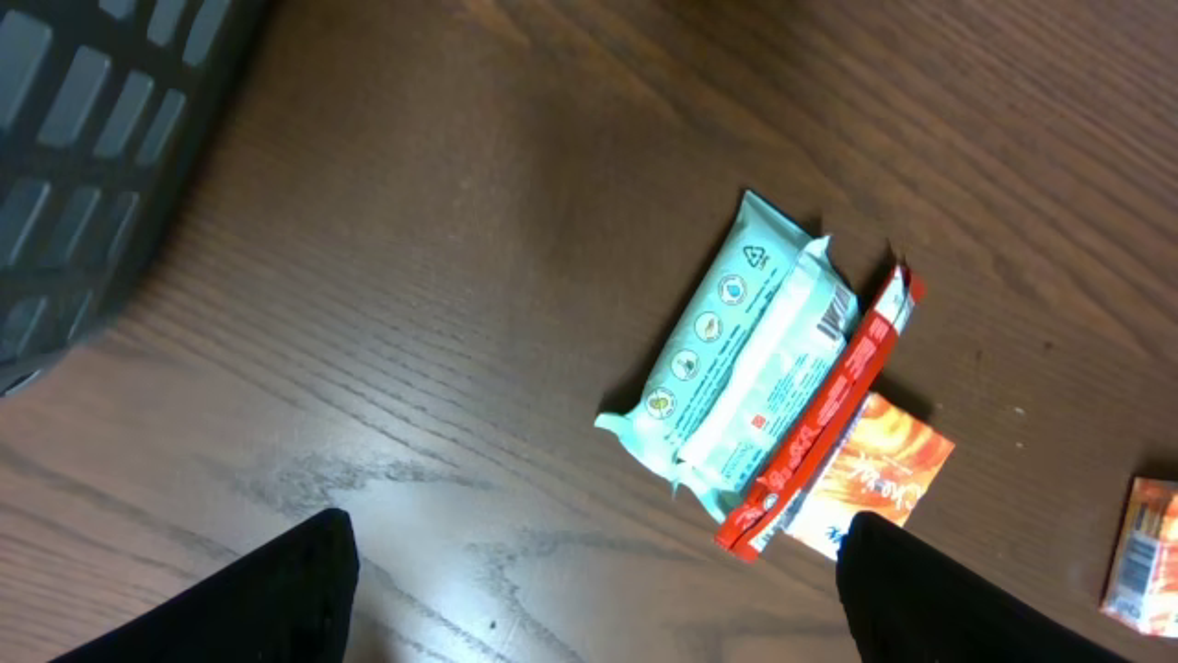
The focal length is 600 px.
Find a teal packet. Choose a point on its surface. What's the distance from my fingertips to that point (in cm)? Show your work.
Where the fingertips would meet: pixel (586, 544), depth ≈ 9.5 cm
Teal packet: pixel (755, 347), depth ≈ 25.3 cm
Ahead = object depth − fingertip depth = 25.3 − 9.5 = 15.8 cm
Right of the fingertips ≈ 7.0 cm
Down from the fingertips ≈ -2.8 cm
Total distance = √(ahead² + right² + down²) = √(15.8² + 7.0² + (-2.8)²) = 17.5 cm
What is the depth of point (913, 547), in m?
0.079
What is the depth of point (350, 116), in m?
0.247
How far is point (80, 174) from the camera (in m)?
0.163
